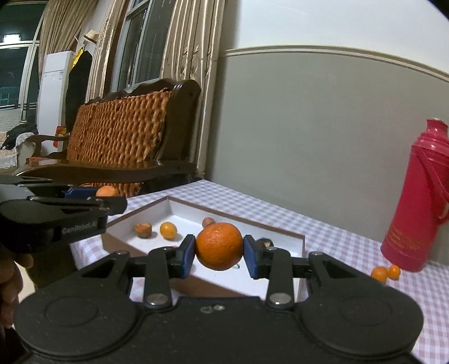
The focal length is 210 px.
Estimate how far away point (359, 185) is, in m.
0.522
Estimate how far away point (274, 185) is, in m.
0.708
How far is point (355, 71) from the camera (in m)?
0.457
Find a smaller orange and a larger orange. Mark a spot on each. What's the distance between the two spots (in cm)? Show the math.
Smaller orange: pixel (379, 273), depth ~ 28.8 cm
Larger orange: pixel (220, 242), depth ~ 12.8 cm
Gap in the image plane ~ 33.2 cm
Depth gap = 28.8 - 12.8 = 16.0 cm
Distance = sqrt(gap in the image plane**2 + depth gap**2) = sqrt(33.2**2 + 16.0**2) = 36.9 cm
